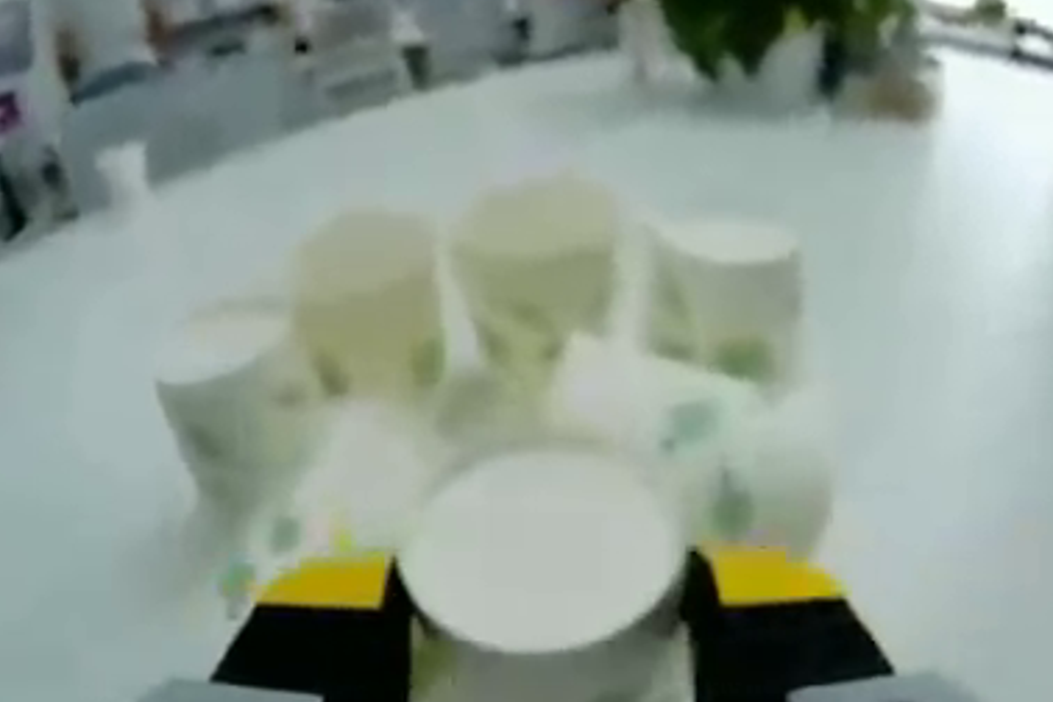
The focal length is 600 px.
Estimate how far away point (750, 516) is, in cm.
15.2
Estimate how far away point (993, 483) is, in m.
0.18
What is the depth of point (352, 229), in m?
0.25
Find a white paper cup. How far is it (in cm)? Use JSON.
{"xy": [366, 271], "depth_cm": 21.4}
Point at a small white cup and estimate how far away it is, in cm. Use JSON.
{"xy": [725, 277], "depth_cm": 18.7}
